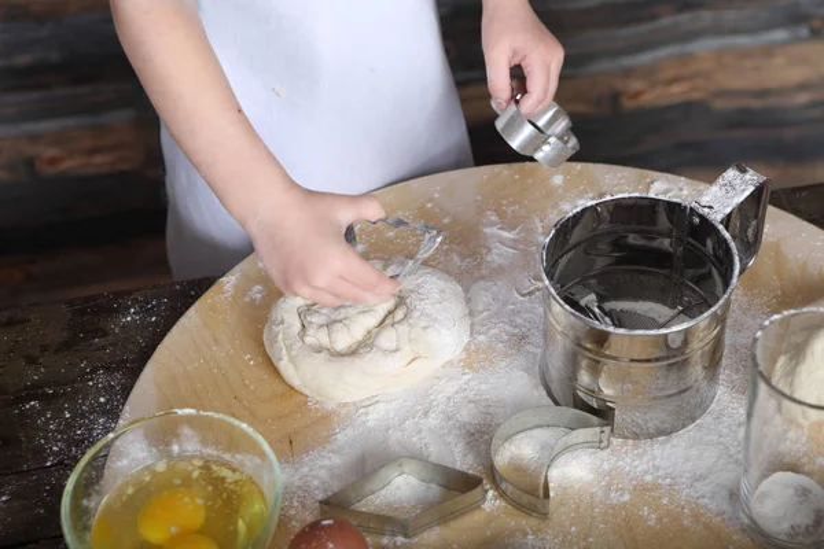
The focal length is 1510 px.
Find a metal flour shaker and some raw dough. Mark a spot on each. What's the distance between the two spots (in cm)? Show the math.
Metal flour shaker: pixel (647, 302), depth ≈ 79.7 cm
Raw dough: pixel (368, 338), depth ≈ 81.0 cm
Offset in the image plane ≈ 14.8 cm
Depth offset = 81.0 - 79.7 = 1.3 cm
Distance = √(offset in the image plane² + depth offset²) = √(14.8² + 1.3²) = 14.9 cm
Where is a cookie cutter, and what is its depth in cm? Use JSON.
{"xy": [415, 520], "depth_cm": 71.8}
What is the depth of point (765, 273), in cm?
83.7
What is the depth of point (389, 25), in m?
0.928
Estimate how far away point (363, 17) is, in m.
0.915
